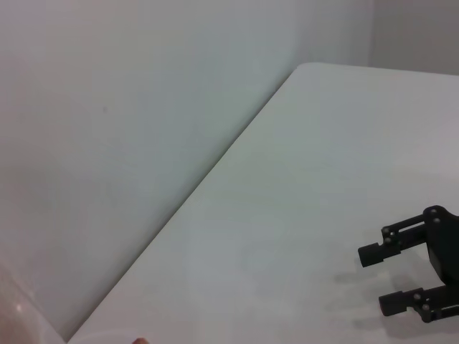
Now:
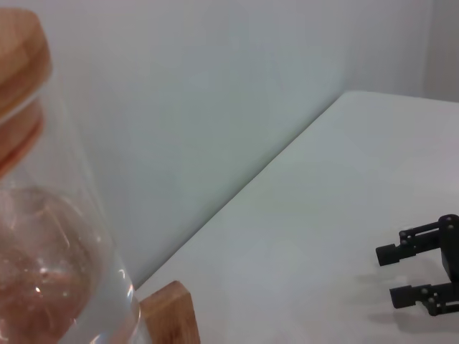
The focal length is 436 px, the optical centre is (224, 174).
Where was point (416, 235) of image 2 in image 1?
[399, 231]
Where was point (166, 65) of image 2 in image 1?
[100, 51]
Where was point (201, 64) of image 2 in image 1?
[144, 46]
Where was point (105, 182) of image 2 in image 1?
[36, 202]
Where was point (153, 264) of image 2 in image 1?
[105, 284]
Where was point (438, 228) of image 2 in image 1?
[423, 222]
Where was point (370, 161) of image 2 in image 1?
[334, 142]
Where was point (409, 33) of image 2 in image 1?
out of view
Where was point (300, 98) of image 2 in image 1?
[254, 76]
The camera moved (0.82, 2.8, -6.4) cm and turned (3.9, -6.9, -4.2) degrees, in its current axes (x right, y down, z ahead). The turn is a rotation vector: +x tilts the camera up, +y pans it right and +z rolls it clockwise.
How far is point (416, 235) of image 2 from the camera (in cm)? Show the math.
Same point in image 1: (399, 231)
Lens distortion: small
With the camera's turn undone = (399, 231) rotated by (-3.9, 6.9, 4.2) degrees = (460, 281)
Parallax in y = 281 - 235 = 46 px
Pixels from centre = 281 - 174 = 107 px
Depth = (focal length · move down - pixels from centre · move ahead) / parallax = (436 · 2.8 - 107 · (-6.4)) / 46 = (1220.8 - (-684.8)) / 46 = 1905.6 / 46 = 41.4 cm
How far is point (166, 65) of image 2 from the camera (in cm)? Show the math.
Same point in image 1: (100, 51)
Lens distortion: small
With the camera's turn undone = (100, 51) rotated by (-3.9, 6.9, 4.2) degrees = (164, 79)
Parallax in y = 79 - 65 = 14 px
Pixels from centre = 79 - 174 = -95 px
Depth = (focal length · move down - pixels from centre · move ahead) / parallax = (436 · 2.8 - (-95) · (-6.4)) / 14 = (1220.8 - 608) / 14 = 612.8 / 14 = 43.8 cm
